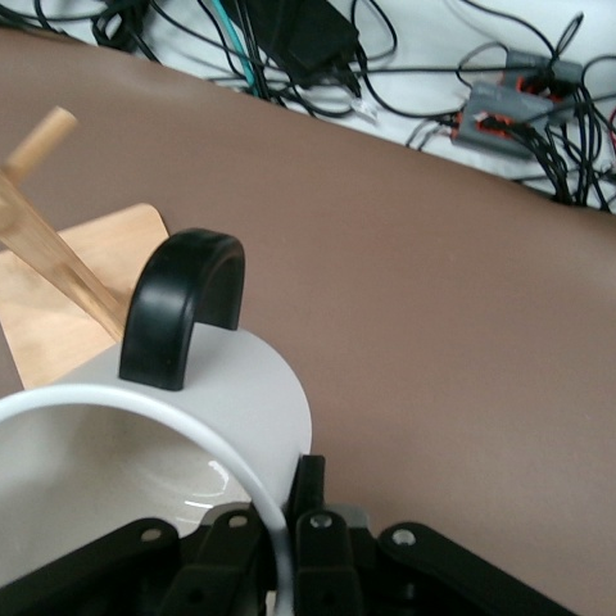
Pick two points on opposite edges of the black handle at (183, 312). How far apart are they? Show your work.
True size: about 4.4 cm
Endpoints: (167, 389), (202, 228)
Apparent size = sqrt((202 - 167)^2 + (389 - 228)^2) = 165 px
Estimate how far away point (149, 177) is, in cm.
49.2
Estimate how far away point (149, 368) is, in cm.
11.9
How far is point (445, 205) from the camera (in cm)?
53.8
